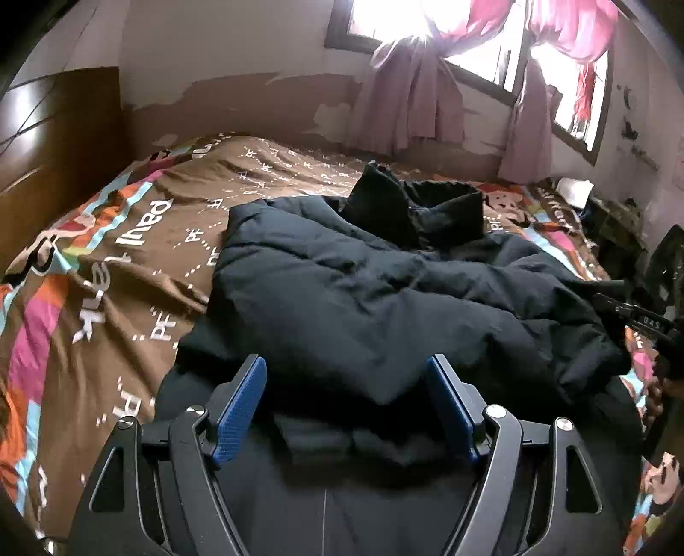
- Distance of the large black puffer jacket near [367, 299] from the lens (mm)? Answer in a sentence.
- From where the picture was taken, the large black puffer jacket near [367, 299] is about 190mm away.
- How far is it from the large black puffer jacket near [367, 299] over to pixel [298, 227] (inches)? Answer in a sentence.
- The 3D distance between the large black puffer jacket near [367, 299] and pixel [298, 227] comes to 4.5in.
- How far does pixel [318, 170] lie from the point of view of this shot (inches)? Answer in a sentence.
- Pixel [318, 170] has a depth from the camera of 26.2in.
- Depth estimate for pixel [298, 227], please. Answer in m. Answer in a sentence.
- The depth of pixel [298, 227] is 0.257m.
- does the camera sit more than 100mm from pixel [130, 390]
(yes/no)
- Yes.
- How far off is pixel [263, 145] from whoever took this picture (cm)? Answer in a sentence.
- Pixel [263, 145] has a depth from the camera of 62.9cm.
